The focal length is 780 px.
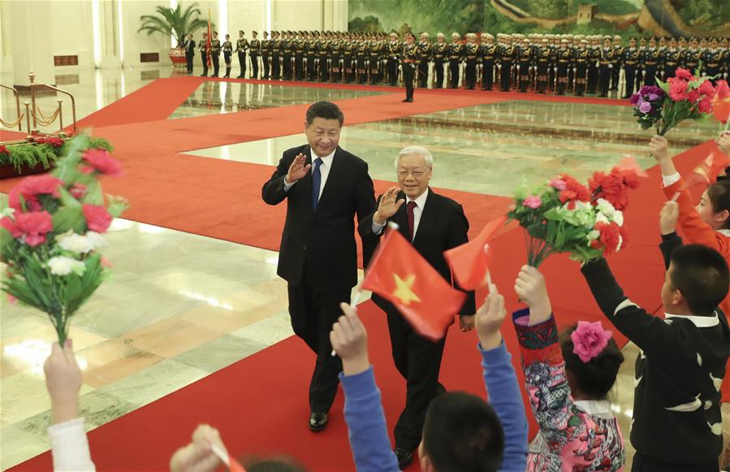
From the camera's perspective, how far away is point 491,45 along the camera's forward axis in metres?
23.6

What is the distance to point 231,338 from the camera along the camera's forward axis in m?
4.93

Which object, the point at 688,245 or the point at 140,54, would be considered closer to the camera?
the point at 688,245

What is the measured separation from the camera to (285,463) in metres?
1.50

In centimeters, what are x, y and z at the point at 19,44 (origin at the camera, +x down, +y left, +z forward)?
(-483, 872, 1953)

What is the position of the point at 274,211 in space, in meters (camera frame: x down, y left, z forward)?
(-0.26, 0.96, 8.16)

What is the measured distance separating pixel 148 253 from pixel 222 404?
3.01 m

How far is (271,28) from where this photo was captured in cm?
3134

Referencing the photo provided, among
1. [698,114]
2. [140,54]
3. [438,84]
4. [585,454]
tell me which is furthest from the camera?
[140,54]

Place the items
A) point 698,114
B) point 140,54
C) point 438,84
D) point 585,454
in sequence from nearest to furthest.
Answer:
1. point 585,454
2. point 698,114
3. point 438,84
4. point 140,54

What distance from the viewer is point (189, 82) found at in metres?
24.2

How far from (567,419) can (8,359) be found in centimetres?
355

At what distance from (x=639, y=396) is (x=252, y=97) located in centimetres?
1865

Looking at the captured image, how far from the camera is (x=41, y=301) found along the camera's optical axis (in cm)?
174

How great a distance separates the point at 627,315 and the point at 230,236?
5.28 meters

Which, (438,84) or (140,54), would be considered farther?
(140,54)

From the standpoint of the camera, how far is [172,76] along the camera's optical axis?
87.9 ft

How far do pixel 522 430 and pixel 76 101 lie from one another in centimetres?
1876

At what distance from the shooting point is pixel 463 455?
62.1 inches

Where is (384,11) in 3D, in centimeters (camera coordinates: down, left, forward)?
(-946, -82, 3272)

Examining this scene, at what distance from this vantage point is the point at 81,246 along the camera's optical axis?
1.74 metres

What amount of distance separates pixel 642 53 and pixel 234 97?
11504 millimetres

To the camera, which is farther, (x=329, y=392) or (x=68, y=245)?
(x=329, y=392)
